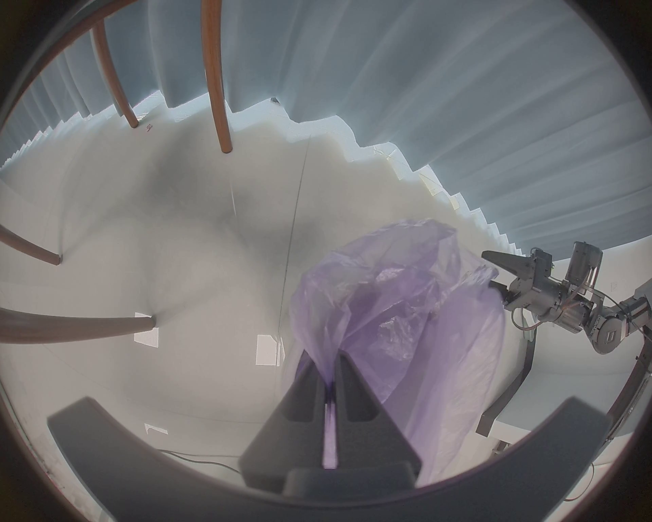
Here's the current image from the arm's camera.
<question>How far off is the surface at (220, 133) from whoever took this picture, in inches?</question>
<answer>about 11.2 in</answer>
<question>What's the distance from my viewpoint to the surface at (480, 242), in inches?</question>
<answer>about 26.7 in</answer>
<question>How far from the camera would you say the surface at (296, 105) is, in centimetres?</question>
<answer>about 32.4 cm</answer>
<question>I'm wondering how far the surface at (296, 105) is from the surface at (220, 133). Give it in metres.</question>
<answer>about 0.186 m</answer>
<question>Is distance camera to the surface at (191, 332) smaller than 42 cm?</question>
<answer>yes</answer>
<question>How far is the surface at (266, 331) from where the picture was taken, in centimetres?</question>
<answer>about 33.5 cm</answer>
